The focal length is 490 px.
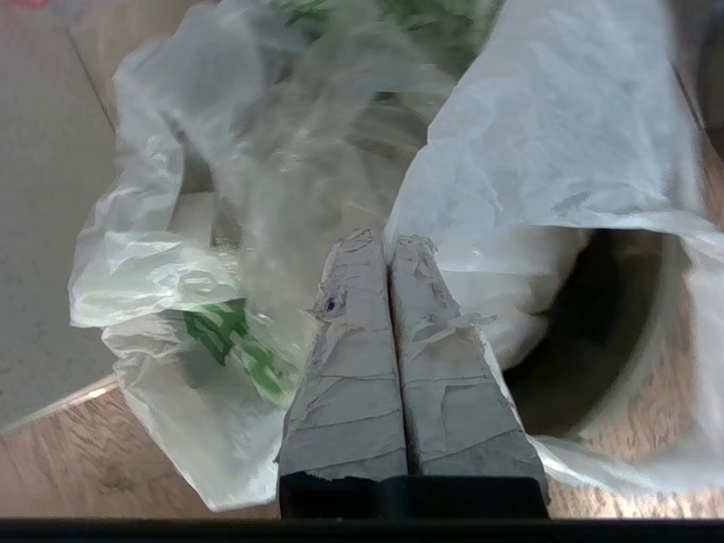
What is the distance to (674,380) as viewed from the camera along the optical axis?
0.438 m

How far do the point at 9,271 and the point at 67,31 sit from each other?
30.8 centimetres

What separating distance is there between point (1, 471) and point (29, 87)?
57.9 cm

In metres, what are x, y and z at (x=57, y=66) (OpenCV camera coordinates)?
(-0.312, -0.210, 0.481)

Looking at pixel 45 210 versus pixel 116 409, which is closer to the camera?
pixel 45 210

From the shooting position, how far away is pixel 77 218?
0.433 metres

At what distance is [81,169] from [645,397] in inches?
22.45

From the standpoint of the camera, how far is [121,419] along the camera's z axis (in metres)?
0.614

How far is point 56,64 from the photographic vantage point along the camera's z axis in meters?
0.481

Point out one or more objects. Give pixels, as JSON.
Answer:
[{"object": "trash bag", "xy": [535, 151]}]

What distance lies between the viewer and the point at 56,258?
39.9 cm

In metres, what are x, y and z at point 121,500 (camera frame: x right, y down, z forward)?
(-0.326, 0.309, 0.638)

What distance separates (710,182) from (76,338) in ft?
1.788

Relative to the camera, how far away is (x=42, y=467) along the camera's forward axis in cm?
66.8

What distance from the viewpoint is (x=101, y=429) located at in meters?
0.627

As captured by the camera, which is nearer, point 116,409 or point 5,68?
point 5,68

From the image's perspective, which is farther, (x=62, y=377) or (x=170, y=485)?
(x=170, y=485)

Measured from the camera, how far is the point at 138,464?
61.9 cm
